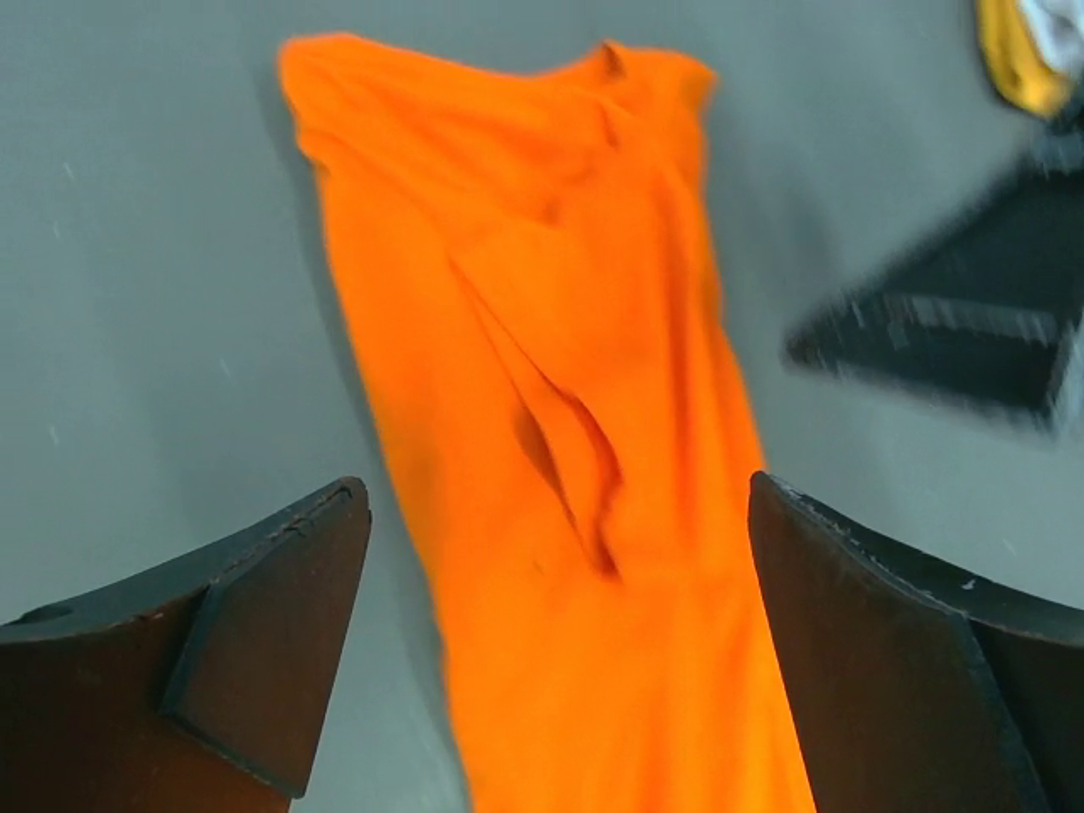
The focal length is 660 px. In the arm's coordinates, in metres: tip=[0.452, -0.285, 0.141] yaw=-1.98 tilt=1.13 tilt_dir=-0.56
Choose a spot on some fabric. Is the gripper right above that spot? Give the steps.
Fabric: at (1018, 68)
Spot straight below the gripper: (478, 520)
Offset right in the picture ≈ 0.299 m
Offset up in the picture ≈ 0.254 m
Picture right, in the arm's axes = (cos(yaw), sin(yaw)) = (cos(-1.98), sin(-1.98)) = (-0.398, -0.917)
Picture up, in the arm's axes = (-sin(yaw), cos(yaw)) = (0.917, -0.398)
Move = offset right · picture right + offset up · picture up = 0.299 · (-0.398, -0.917) + 0.254 · (0.917, -0.398) = (0.114, -0.375) m
New position = tip + move = (0.452, -0.285) + (0.114, -0.375) = (0.566, -0.660) m
Distance to move = √(0.114² + (-0.375)²) = 0.392 m
Lined up (within 0.02 m)? 0.392 ≥ 0.02, so no
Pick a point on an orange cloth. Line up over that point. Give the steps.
Orange cloth: at (517, 227)
Spot straight below the gripper: (478, 520)
Offset right in the picture ≈ 0.010 m
Offset up in the picture ≈ 0.109 m
Picture right, in the arm's axes = (cos(yaw), sin(yaw)) = (cos(-1.98), sin(-1.98)) = (-0.398, -0.917)
Picture up, in the arm's axes = (-sin(yaw), cos(yaw)) = (0.917, -0.398)
Move = offset right · picture right + offset up · picture up = 0.010 · (-0.398, -0.917) + 0.109 · (0.917, -0.398) = (0.096, -0.053) m
New position = tip + move = (0.452, -0.285) + (0.096, -0.053) = (0.548, -0.338) m
Distance to move = √(0.096² + (-0.053)²) = 0.110 m
Lined up before moving (within 0.02 m)? 0.110 ≥ 0.02, so no
